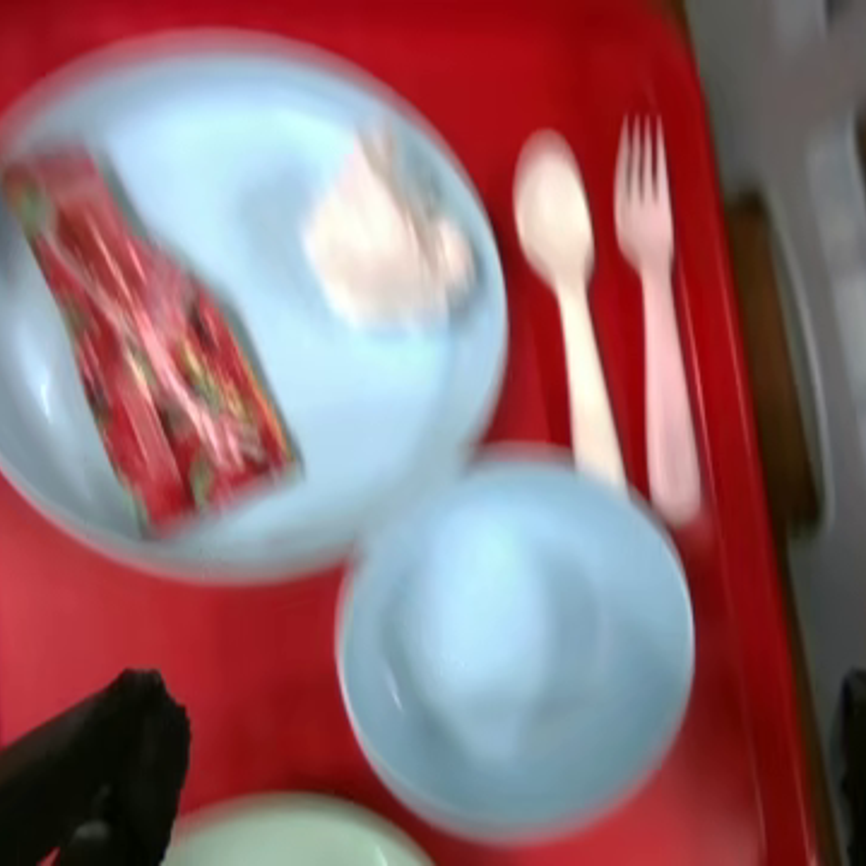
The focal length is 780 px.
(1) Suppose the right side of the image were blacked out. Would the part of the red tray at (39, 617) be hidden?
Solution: no
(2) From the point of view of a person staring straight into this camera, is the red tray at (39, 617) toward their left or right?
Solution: right
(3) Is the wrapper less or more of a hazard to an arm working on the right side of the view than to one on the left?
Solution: less
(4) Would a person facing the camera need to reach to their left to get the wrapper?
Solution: no
